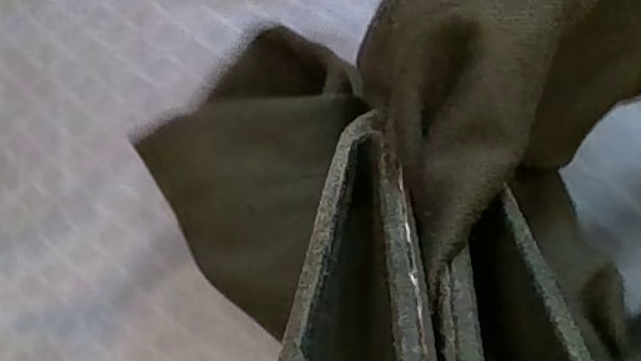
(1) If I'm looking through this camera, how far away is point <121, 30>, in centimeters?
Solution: roughly 19.6 cm
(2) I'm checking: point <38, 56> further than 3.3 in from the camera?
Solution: yes
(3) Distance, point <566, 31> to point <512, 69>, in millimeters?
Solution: roughly 16 mm
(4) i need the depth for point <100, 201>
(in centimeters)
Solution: roughly 19.1 cm
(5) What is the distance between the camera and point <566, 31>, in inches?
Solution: roughly 4.8 in
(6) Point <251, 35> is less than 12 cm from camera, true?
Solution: no
